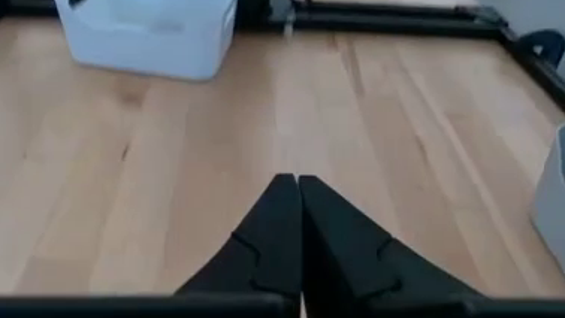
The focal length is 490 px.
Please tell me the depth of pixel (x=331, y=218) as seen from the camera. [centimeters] 8.4 cm
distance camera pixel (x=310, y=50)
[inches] 25.3 in
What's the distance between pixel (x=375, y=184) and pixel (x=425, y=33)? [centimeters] 35.3 cm
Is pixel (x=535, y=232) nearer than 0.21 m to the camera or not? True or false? false
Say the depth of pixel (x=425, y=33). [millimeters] 705 mm
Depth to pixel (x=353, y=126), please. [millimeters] 512 mm
